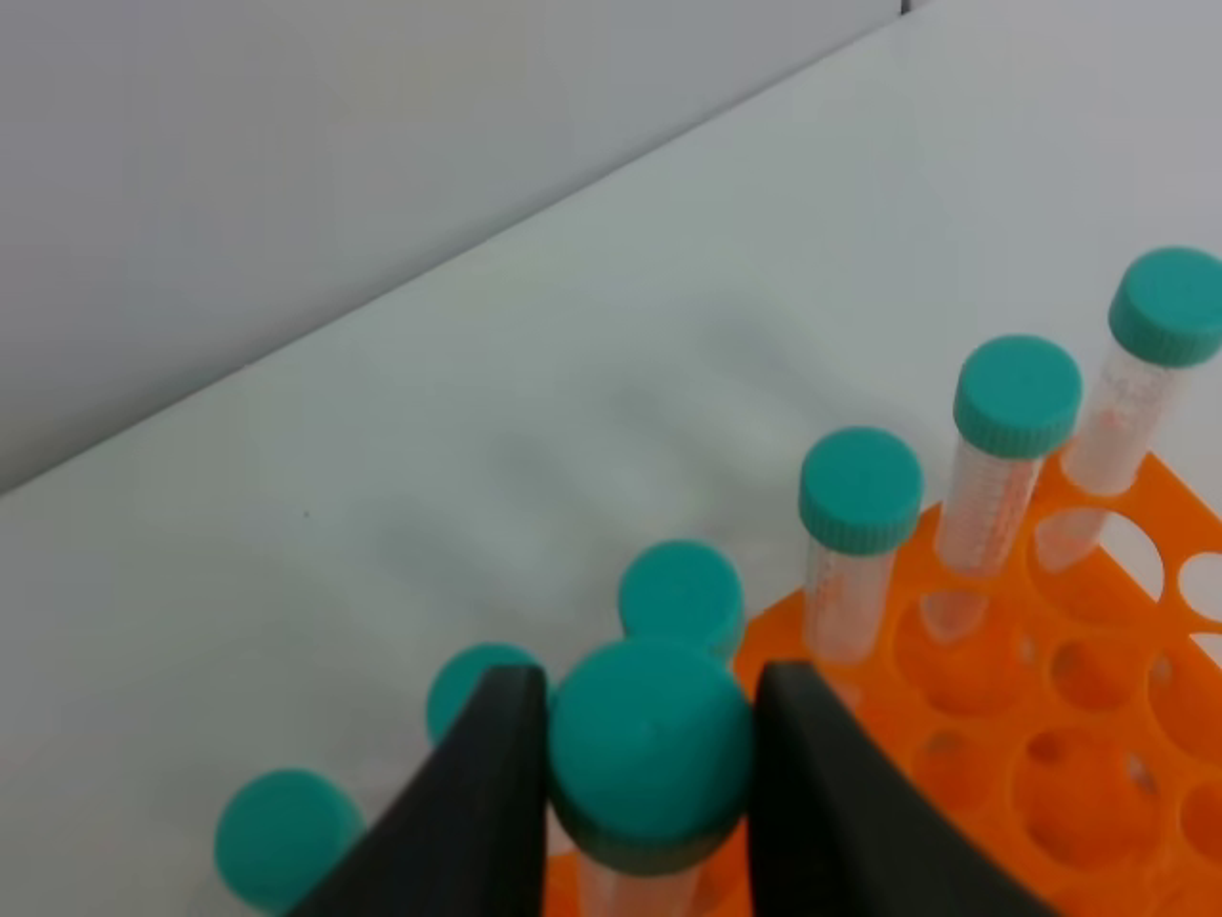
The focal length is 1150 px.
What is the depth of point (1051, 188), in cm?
38.7
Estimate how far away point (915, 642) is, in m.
0.285
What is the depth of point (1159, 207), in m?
0.377
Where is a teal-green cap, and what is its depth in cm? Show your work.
Location: (652, 749)
Edge pixels: (651, 639), (651, 874)
Apparent span = 874 - 639 = 235 px
True span: about 2.2 cm
Depth = focal length * true span / apparent span = 1150 * 2.2 / 235 = 10.8 cm
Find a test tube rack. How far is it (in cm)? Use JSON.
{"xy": [1072, 654], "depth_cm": 25.3}
